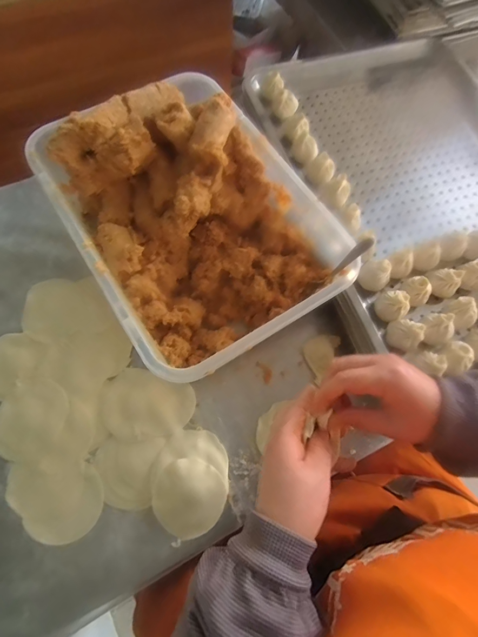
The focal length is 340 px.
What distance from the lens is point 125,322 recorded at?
36.0 cm

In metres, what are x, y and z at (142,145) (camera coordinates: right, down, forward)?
(-0.120, -0.215, 0.429)

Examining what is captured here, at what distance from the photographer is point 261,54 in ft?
4.714

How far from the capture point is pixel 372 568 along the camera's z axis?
0.237 metres

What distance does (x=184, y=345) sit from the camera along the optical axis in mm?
454

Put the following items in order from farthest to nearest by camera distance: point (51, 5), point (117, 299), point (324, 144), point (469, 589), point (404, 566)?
point (51, 5)
point (324, 144)
point (117, 299)
point (404, 566)
point (469, 589)

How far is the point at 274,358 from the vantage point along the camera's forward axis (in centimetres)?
48.3

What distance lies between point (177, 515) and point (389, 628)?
0.260 m

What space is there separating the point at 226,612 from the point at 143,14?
1.086m

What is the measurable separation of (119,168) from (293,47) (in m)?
1.564

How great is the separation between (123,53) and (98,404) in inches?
34.68

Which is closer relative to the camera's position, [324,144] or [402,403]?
[402,403]

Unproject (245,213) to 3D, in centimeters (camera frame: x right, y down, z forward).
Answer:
(0.9, -14.5, 47.9)

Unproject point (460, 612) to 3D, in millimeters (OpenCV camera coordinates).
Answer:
(112, 149, 174)

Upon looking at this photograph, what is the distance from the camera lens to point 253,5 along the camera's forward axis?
5.116ft

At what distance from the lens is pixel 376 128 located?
580mm

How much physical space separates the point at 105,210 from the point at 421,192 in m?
0.468

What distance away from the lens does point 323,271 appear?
18.04 inches

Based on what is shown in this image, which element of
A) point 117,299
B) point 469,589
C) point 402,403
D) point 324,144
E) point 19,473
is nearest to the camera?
point 469,589

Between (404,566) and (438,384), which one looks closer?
(404,566)

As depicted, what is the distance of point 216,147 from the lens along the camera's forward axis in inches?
16.73

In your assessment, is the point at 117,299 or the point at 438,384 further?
the point at 117,299

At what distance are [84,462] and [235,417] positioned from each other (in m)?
0.192
